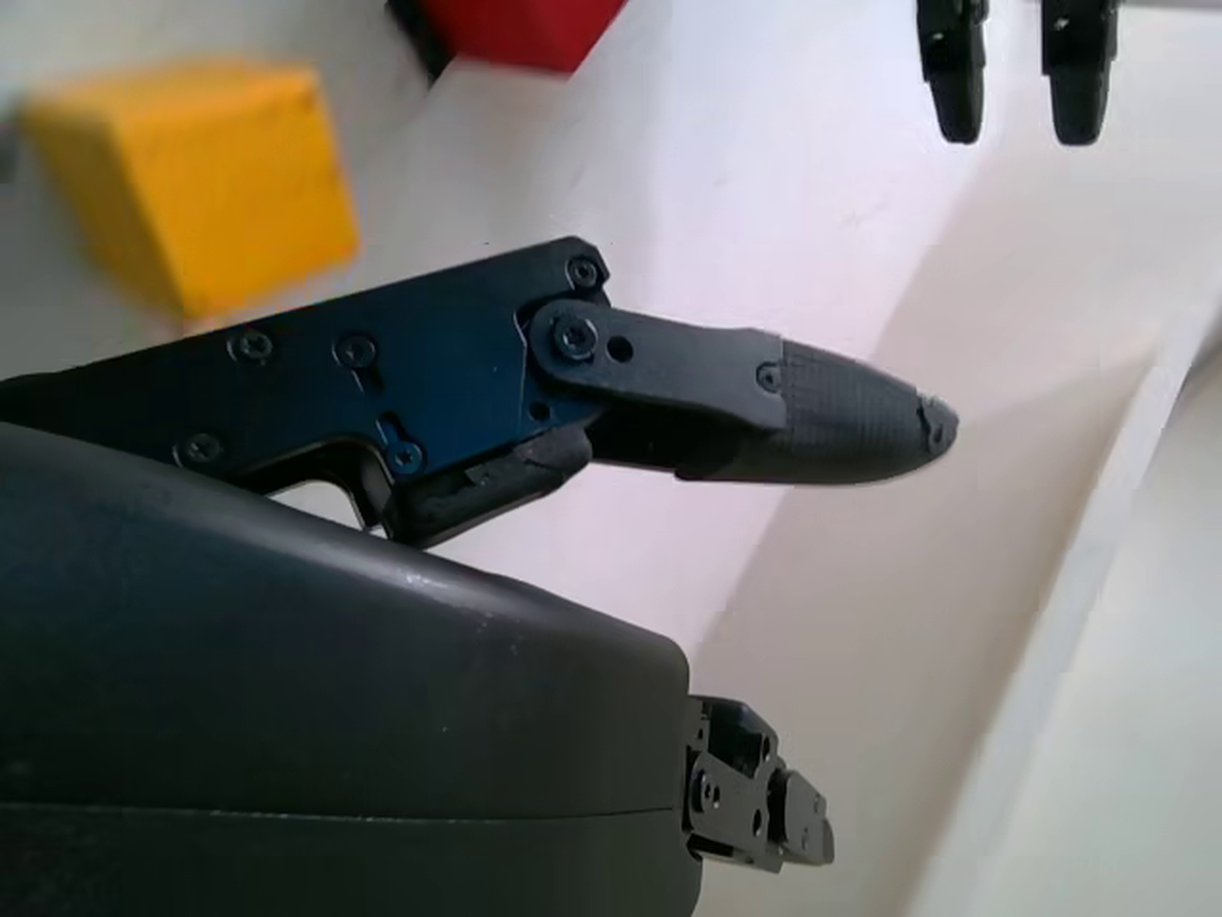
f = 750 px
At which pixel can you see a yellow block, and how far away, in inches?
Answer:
column 193, row 176, 6.3 in
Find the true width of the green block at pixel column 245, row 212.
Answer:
I don't see the green block anywhere in the frame.
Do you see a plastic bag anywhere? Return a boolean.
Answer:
False
